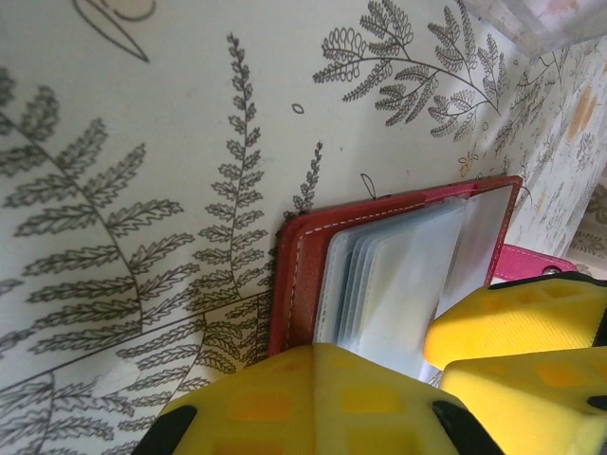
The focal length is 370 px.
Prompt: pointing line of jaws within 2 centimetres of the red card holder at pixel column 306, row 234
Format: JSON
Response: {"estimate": false}

